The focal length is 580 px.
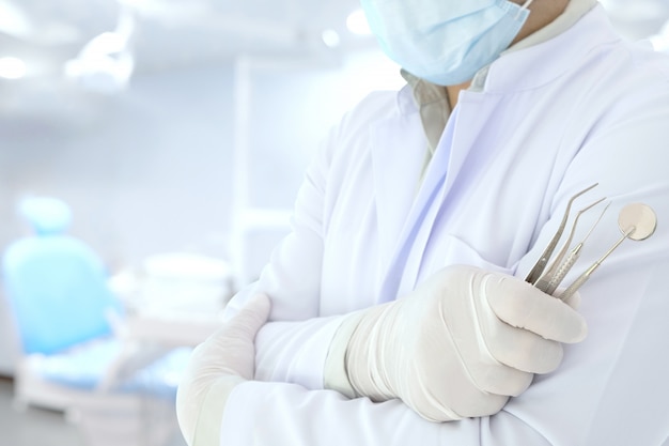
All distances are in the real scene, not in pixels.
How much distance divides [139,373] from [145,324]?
0.82ft

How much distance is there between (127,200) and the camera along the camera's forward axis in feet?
12.3

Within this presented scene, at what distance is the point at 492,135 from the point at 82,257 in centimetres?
274

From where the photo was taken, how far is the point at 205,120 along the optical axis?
3.54 metres

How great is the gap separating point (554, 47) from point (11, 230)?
4240 millimetres

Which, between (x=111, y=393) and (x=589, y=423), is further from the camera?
(x=111, y=393)

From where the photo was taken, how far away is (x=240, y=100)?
3021 millimetres

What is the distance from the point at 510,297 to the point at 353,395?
21cm

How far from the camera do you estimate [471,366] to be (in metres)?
0.39

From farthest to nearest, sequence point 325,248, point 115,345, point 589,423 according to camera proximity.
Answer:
point 115,345 → point 325,248 → point 589,423

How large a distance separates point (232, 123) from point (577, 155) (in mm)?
3150

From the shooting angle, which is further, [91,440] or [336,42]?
[336,42]

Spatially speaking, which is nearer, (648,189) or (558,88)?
(648,189)

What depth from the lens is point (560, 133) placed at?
54 centimetres

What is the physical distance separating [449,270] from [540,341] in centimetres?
8

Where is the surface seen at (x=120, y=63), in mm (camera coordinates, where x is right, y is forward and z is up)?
(-1001, 2688, 744)

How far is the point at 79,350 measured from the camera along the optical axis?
9.05ft

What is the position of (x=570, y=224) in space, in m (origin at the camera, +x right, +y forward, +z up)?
(0.19, 0.45, 0.00)

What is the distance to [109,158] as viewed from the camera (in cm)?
377

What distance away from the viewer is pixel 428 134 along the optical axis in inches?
28.1

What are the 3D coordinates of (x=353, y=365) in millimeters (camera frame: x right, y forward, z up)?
(17, 516, -127)

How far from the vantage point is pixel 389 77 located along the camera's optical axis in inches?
124

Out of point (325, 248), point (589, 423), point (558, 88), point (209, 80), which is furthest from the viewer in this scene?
point (209, 80)
